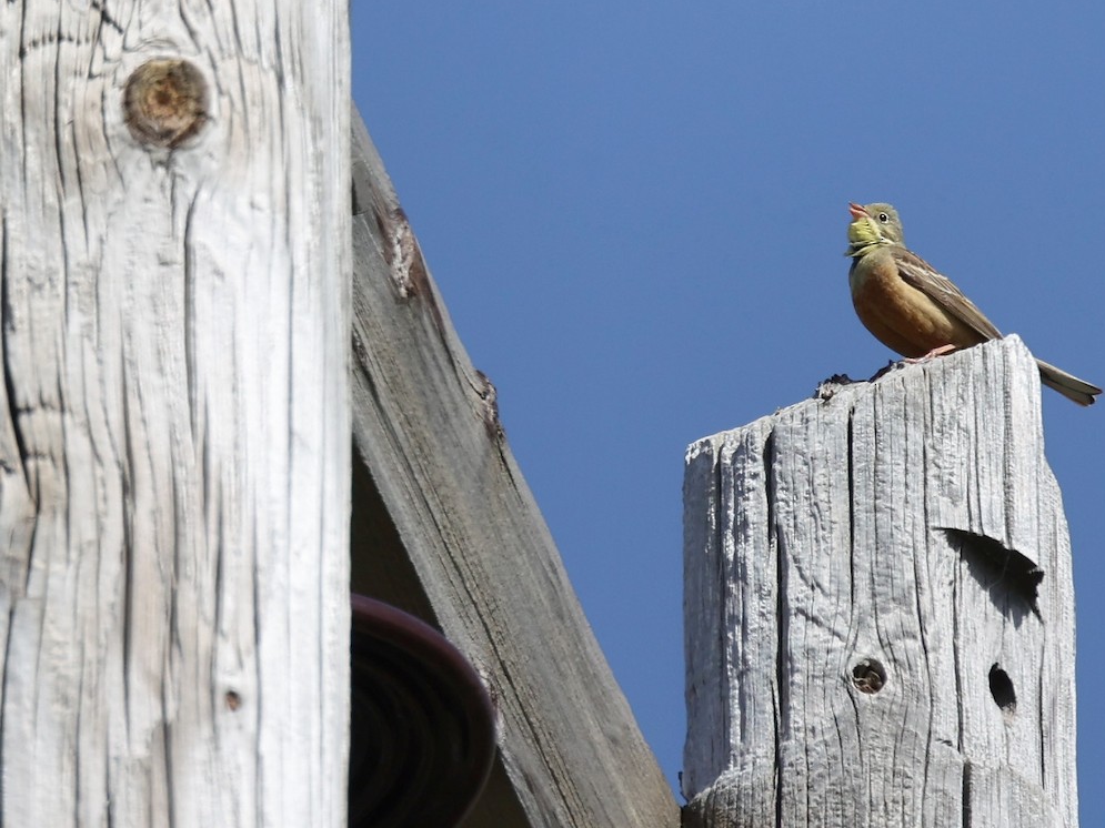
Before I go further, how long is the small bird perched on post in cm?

It's 14 cm long.

